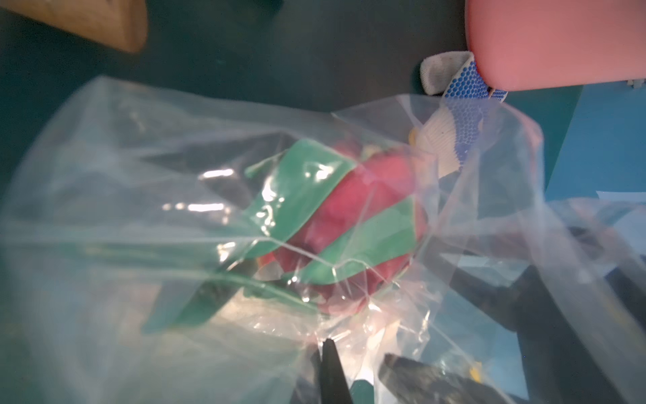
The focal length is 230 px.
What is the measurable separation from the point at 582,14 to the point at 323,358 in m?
0.26

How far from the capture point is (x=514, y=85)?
0.23 meters

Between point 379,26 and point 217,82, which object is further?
point 379,26

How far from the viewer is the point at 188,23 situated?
0.368 ft

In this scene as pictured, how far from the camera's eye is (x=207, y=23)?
0.12 metres

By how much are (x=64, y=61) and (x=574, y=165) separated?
79.9 centimetres

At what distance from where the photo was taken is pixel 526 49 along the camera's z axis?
7.36 inches

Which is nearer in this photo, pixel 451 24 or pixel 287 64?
pixel 287 64

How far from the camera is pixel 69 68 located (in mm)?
95

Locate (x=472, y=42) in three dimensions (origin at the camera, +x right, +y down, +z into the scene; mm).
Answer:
(147, -154, 216)

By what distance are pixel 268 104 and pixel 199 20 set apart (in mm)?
48

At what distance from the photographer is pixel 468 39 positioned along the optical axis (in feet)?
0.73

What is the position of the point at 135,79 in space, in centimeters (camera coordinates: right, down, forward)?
(-8.7, -6.0, 10.7)

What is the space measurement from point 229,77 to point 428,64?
176 millimetres

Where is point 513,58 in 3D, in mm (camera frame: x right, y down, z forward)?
(171, -128, 199)

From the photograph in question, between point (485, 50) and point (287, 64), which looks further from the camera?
point (485, 50)

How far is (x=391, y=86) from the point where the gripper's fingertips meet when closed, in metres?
0.19

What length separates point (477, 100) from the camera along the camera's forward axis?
0.24m

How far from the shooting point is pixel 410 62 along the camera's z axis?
0.651 feet

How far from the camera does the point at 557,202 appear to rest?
1.679 feet

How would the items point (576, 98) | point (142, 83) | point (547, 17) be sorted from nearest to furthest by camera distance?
point (142, 83)
point (547, 17)
point (576, 98)

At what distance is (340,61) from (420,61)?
0.306 ft

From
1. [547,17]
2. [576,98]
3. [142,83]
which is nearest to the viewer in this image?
[142,83]

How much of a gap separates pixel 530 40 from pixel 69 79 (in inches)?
11.70

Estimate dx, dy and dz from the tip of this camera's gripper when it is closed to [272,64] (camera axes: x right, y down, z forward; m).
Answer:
(-0.029, -0.136, 0.042)

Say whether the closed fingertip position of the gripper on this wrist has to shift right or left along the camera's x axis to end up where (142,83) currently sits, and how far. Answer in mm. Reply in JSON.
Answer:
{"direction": "left", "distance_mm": 85}
